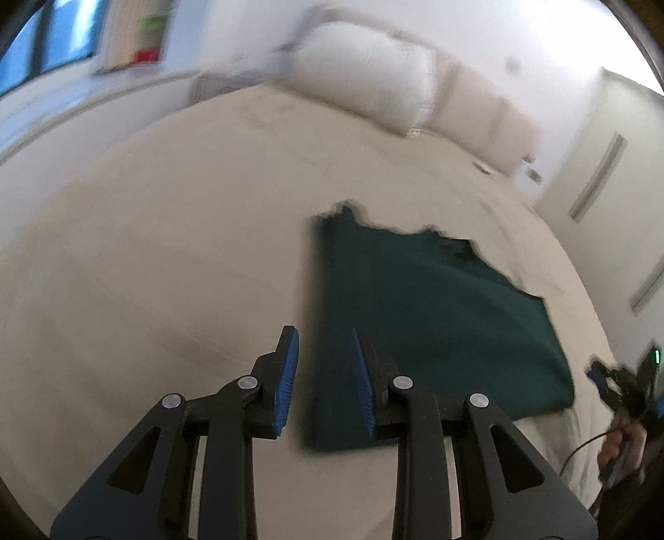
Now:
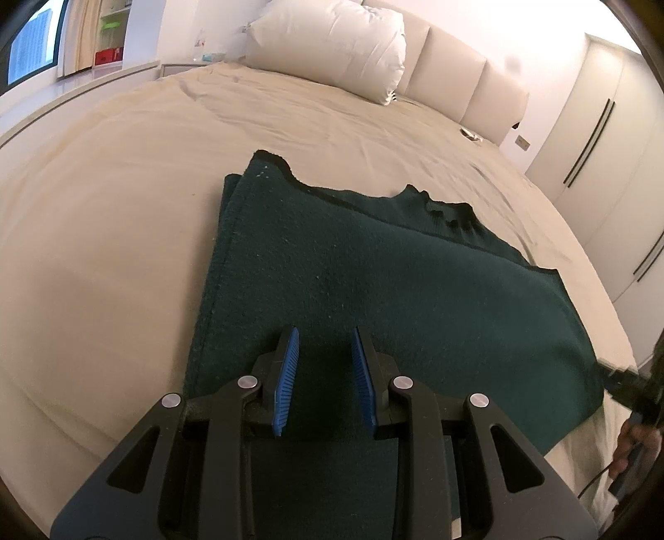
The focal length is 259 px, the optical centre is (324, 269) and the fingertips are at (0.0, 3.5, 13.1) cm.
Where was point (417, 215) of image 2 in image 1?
[425, 245]
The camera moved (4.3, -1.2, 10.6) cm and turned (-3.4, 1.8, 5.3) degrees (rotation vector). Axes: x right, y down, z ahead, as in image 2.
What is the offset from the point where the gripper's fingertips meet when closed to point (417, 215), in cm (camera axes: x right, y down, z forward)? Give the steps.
Match in image 1: (425, 245)
Lens distortion: small
With the camera's turn undone = (425, 245) rotated by (3.4, -1.8, -5.3) degrees = (413, 221)
Disparity in y = 221 - 215 = 6 px, too small to triangulate
Depth ≈ 25.4 cm
Right of the camera ≈ 9.7 cm
Down from the camera ≈ -5.6 cm
From the fingertips = (right, down, depth) - fingertips = (9.7, -5.6, 25.4) - (0.0, 3.5, 13.1) = (9.7, -9.1, 12.3) cm
Would closing now pinch that exact spot? no
